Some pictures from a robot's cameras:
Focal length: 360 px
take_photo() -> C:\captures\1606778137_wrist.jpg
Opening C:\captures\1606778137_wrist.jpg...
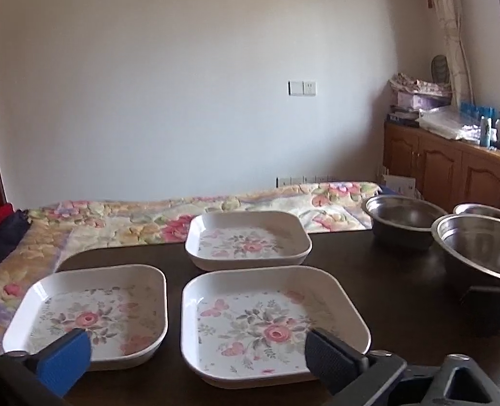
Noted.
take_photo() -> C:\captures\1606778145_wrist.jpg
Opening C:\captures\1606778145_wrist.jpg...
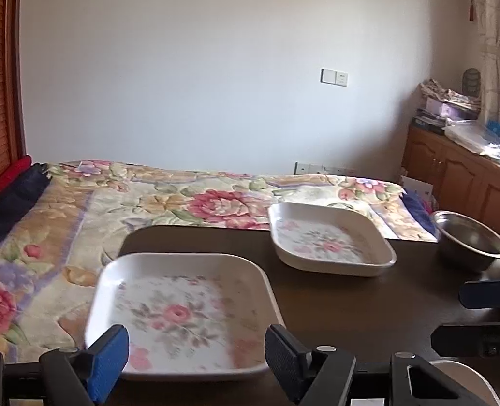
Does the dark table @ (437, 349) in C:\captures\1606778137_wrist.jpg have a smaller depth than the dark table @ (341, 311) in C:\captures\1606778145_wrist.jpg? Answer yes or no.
Yes.
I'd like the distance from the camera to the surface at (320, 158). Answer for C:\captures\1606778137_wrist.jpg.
2.27 m.
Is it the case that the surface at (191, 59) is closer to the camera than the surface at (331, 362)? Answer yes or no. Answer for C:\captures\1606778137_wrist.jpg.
No.
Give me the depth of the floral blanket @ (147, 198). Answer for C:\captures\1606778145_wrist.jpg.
1.14 m.
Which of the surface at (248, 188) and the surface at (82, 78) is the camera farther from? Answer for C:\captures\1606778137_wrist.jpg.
The surface at (248, 188).
